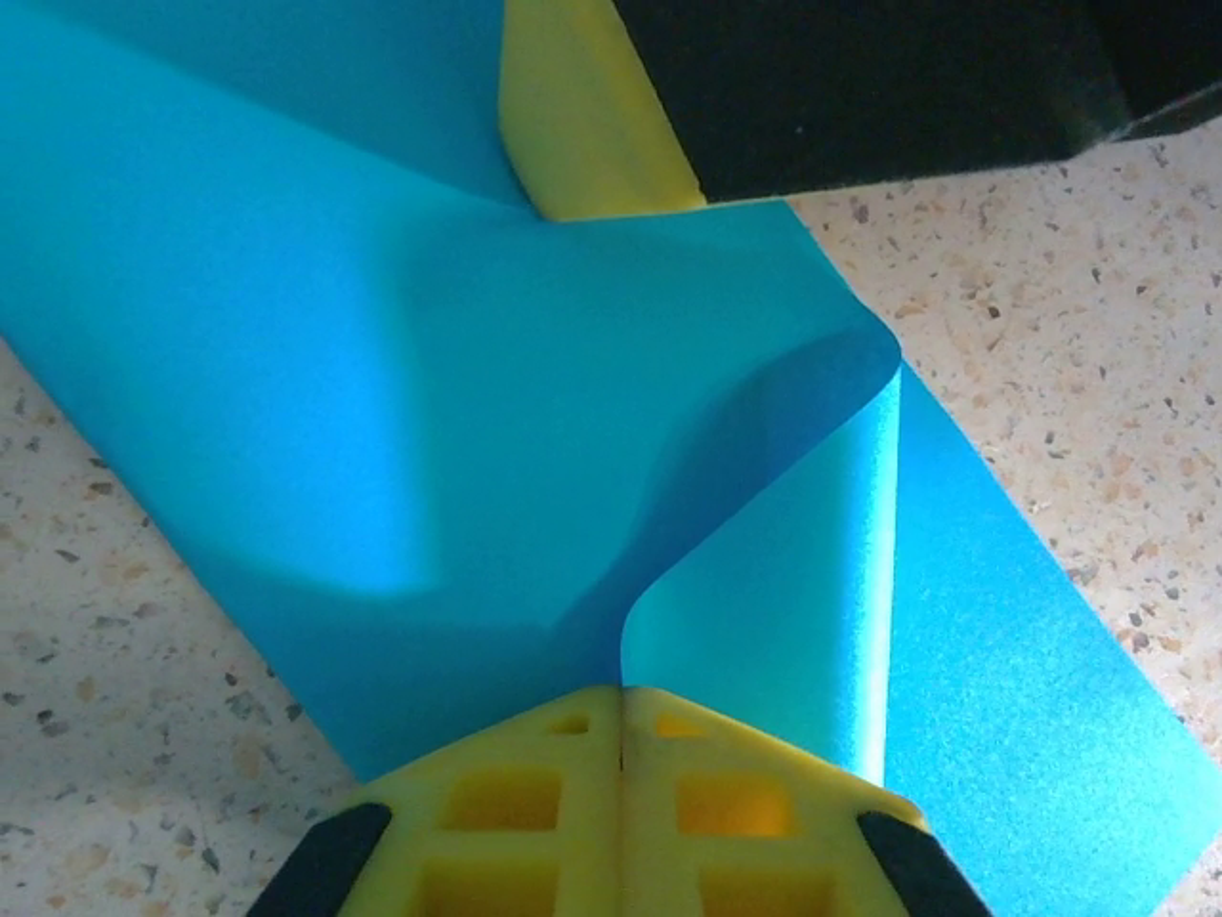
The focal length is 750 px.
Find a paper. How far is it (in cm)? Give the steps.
Position in the image: (443, 430)
Opposite edges: (291, 689), (821, 257)
Size in pixels = √((821 - 291)² + (689 - 257)²) = 684 px
True size ≈ 9.6 cm
Depth = focal length · true size / size in pixels = 750 · 9.6 / 684 = 10.5 cm
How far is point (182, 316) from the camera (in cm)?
9.4
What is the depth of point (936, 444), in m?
0.114
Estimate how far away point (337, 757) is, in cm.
9.4
